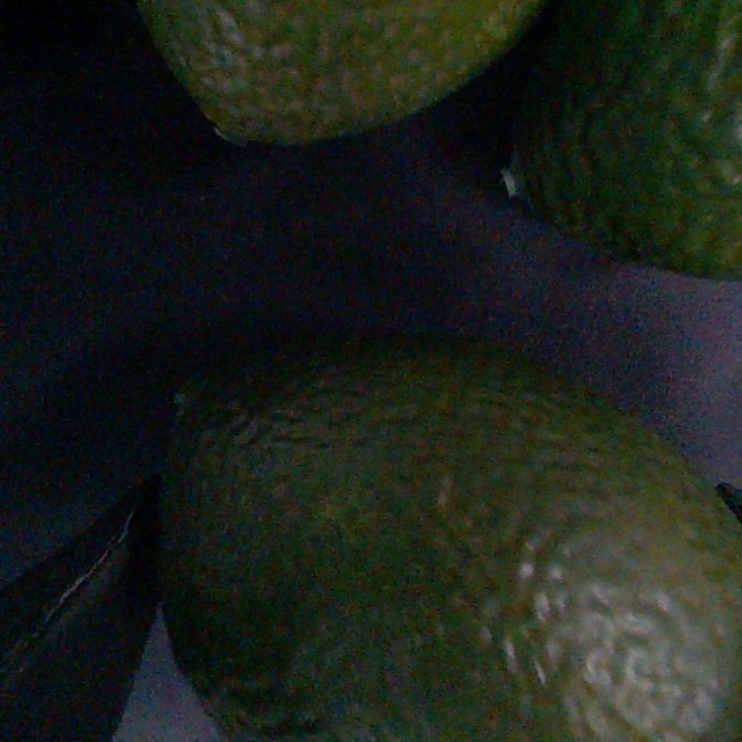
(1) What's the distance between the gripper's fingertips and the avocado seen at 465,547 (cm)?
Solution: 3.9 centimeters in a straight line.
